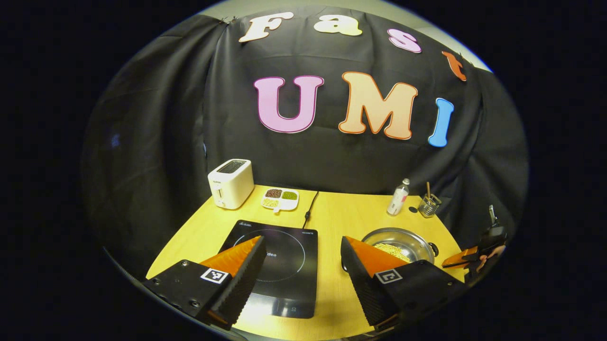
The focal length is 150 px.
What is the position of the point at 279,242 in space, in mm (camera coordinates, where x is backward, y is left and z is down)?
(-370, 69, 212)

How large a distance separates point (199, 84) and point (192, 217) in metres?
0.711

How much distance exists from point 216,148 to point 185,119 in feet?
0.800

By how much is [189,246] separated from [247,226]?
22.9cm

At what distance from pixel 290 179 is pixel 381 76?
66.0 centimetres

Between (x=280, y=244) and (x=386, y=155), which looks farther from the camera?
(x=386, y=155)

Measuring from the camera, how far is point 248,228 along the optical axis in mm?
406

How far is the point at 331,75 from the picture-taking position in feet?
1.519

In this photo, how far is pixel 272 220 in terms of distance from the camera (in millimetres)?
510

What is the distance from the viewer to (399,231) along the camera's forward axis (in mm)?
378

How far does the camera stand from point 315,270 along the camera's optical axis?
29.1cm

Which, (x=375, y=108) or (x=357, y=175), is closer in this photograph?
(x=375, y=108)

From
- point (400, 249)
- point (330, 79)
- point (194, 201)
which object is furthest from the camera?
point (194, 201)

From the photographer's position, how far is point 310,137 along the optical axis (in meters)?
0.592

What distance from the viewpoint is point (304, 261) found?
1.040 ft

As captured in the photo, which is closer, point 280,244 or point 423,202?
point 280,244

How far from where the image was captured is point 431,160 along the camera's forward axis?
0.597 metres

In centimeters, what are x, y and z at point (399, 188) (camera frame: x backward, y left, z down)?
(-50.9, -37.2, 6.4)

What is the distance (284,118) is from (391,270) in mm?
609

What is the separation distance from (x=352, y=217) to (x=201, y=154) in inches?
31.50

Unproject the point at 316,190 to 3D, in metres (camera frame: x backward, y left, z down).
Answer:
(-0.708, -0.055, 0.085)

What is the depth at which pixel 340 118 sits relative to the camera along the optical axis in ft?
1.785

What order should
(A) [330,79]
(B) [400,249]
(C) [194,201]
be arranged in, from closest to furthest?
(B) [400,249], (A) [330,79], (C) [194,201]
